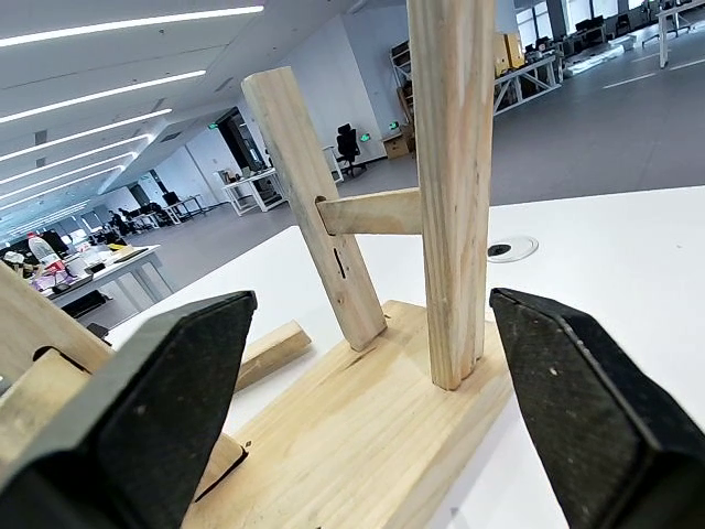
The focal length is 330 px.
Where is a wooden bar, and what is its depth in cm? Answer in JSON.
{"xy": [452, 30], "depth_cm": 10.8}
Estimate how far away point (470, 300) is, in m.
0.165
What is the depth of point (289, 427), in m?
0.222
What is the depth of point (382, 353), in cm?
25.2
